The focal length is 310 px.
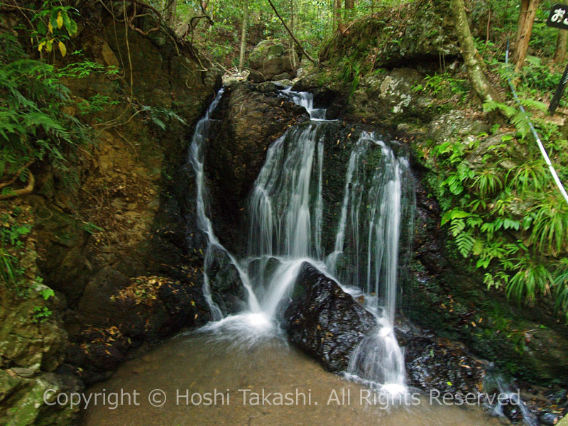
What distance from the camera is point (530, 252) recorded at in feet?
12.4

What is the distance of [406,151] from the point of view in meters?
5.28

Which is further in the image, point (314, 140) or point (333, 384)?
point (314, 140)

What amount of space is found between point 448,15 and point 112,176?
6672 millimetres

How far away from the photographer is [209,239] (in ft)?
20.3

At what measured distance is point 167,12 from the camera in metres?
7.02

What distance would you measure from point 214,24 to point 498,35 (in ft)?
18.3

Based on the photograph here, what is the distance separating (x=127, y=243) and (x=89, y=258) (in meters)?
0.60

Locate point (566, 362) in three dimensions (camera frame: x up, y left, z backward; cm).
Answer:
(-177, -335, -363)

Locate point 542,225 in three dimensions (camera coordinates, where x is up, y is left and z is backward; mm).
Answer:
(-147, -3053, -3617)

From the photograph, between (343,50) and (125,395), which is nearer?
(125,395)

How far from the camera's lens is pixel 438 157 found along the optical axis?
4.88 metres

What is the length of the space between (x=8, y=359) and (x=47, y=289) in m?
0.75

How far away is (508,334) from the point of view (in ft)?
13.0

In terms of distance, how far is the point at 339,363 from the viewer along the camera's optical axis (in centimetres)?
421

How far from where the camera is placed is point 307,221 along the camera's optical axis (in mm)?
5855

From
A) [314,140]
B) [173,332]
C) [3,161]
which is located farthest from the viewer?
[314,140]

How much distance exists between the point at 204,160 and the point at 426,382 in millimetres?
5651

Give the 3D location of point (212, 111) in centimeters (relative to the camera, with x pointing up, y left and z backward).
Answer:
(238, 167, -714)

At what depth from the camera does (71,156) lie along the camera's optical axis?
433cm

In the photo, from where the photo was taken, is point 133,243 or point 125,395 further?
point 133,243

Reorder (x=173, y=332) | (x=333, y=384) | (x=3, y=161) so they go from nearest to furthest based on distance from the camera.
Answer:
1. (x=3, y=161)
2. (x=333, y=384)
3. (x=173, y=332)

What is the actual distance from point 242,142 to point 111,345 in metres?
4.24
